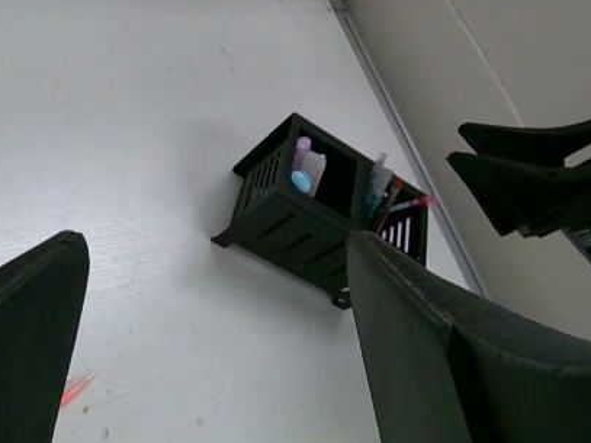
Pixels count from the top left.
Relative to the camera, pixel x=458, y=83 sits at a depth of 0.878 m.
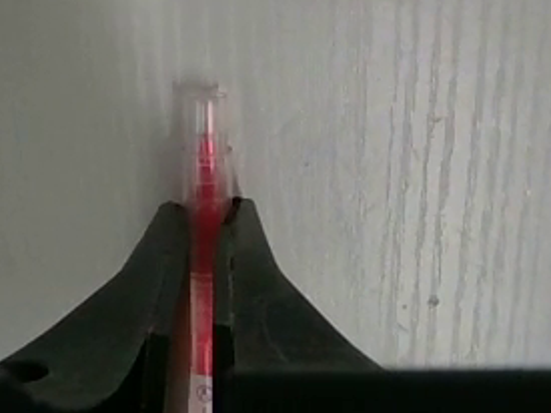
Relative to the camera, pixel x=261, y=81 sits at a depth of 0.144 m.
